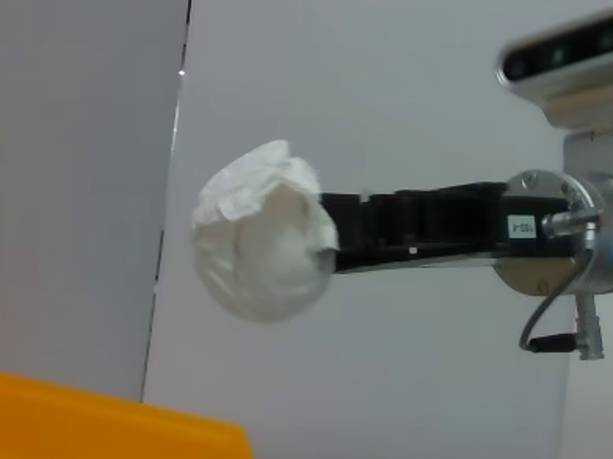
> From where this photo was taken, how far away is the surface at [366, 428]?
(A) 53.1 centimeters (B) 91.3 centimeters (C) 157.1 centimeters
B
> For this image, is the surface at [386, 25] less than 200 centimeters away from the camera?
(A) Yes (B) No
A
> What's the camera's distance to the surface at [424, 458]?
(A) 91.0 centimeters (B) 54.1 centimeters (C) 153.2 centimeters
A
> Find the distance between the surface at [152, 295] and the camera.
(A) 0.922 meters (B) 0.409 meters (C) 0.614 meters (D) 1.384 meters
A
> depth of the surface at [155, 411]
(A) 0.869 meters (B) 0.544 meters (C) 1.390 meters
B
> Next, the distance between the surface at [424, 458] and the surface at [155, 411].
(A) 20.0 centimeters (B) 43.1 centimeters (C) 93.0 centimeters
B
